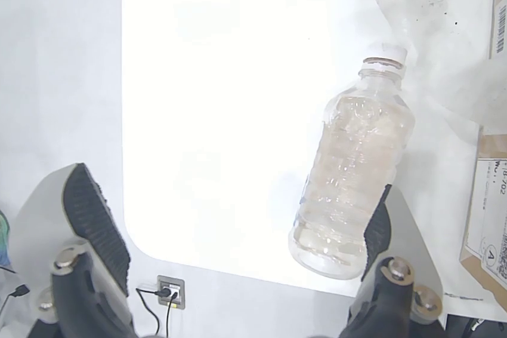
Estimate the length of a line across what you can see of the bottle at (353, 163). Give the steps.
Actual span ~ 17.9 cm
Edge pixels: (316, 272), (394, 45)
Apparent span = sqrt((394 - 316)**2 + (272 - 45)**2) = 240 px
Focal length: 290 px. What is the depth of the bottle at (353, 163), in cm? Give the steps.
Depth = focal length * actual span / apparent span = 290 * 17.9 / 240 = 21.6 cm
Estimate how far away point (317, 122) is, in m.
0.266
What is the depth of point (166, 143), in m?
0.319
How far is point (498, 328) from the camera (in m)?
0.534
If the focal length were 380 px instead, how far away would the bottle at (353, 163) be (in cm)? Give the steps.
Depth = focal length * actual span / apparent span = 380 * 17.9 / 240 = 28.3 cm
